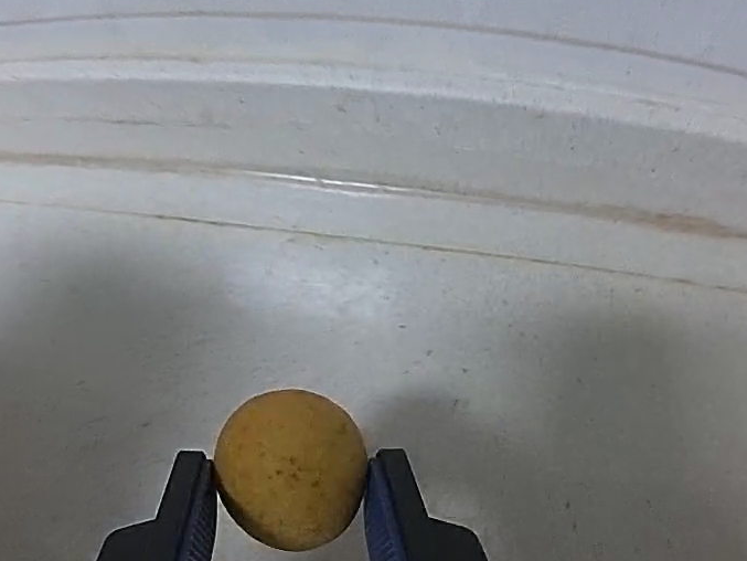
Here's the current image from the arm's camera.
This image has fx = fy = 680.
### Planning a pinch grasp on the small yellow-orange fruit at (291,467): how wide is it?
2.6 centimeters.

